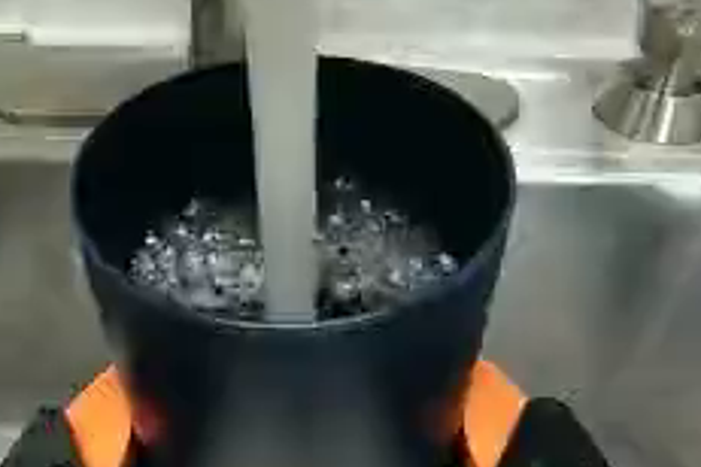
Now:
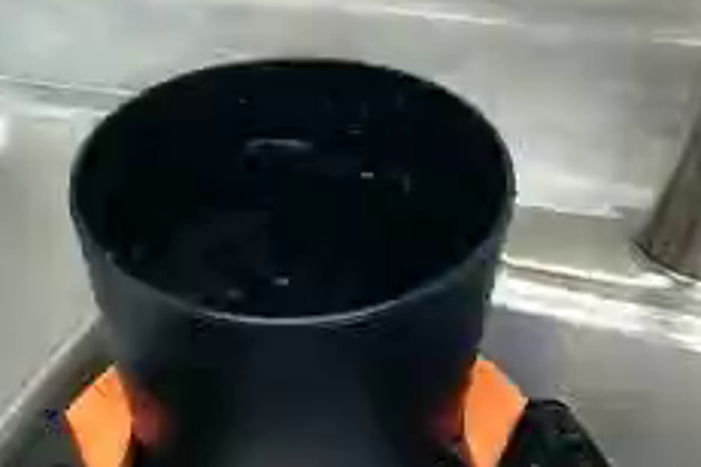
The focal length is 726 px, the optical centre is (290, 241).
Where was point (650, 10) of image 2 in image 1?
out of view
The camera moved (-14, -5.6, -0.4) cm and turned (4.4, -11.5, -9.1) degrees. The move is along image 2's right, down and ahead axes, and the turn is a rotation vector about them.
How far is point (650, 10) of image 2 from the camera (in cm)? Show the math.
In image 1: out of view, so can't triangulate
Estimated depth ~ 40.2 cm
